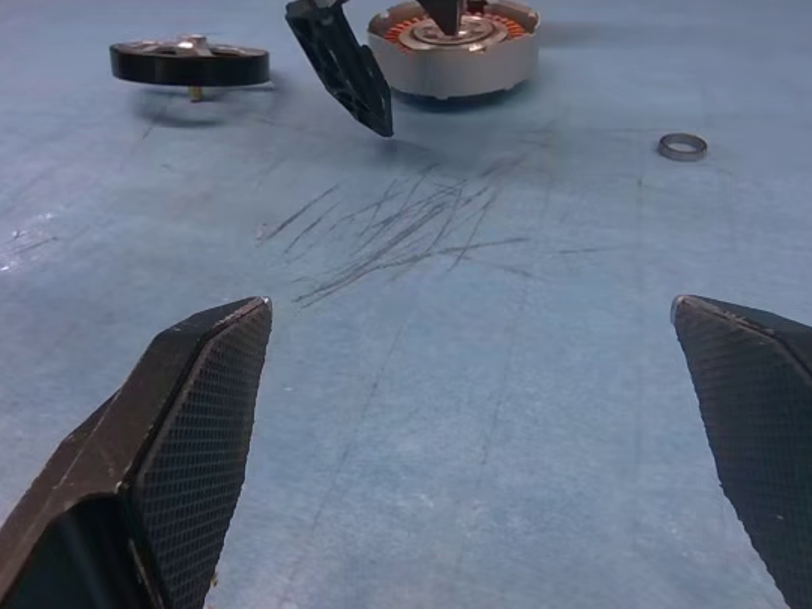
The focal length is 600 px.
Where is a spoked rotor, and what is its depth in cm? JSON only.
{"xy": [191, 62], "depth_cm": 31.6}
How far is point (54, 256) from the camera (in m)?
0.246
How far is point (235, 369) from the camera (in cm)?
8.9
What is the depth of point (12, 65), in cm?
43.0
